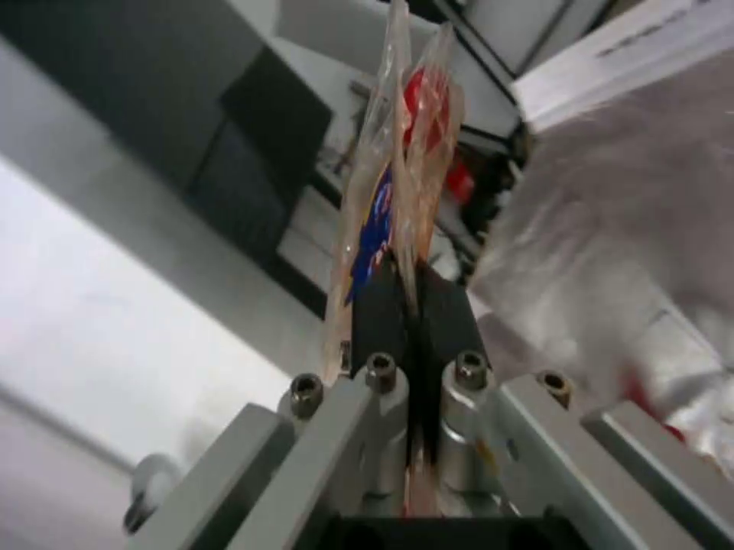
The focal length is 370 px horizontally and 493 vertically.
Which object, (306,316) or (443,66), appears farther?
(306,316)

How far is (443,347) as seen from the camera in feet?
0.33

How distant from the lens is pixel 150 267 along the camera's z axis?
809 millimetres

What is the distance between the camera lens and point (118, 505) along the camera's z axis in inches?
43.83

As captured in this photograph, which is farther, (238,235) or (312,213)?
(312,213)

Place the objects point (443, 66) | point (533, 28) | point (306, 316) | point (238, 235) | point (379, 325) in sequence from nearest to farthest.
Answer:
point (379, 325) < point (443, 66) < point (238, 235) < point (306, 316) < point (533, 28)

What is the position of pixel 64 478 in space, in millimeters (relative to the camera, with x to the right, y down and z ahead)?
(-881, 435, 1073)

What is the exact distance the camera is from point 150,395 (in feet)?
3.21

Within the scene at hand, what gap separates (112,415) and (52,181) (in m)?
0.51

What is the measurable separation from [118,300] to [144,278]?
0.09 meters

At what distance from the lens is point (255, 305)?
956 millimetres

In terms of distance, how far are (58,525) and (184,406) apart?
604 millimetres

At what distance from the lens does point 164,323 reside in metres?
0.87

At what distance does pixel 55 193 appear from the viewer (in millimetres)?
748

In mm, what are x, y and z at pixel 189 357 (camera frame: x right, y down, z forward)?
(-439, 146, 912)

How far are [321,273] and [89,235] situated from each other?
2.006 ft

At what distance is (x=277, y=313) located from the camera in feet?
3.25

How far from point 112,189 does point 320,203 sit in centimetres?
68.7

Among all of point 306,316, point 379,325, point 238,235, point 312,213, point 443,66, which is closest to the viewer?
point 379,325

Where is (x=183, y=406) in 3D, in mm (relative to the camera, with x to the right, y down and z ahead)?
(-492, 256, 989)

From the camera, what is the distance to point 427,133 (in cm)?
14.7

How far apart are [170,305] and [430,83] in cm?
85.1

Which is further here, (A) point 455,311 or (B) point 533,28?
(B) point 533,28
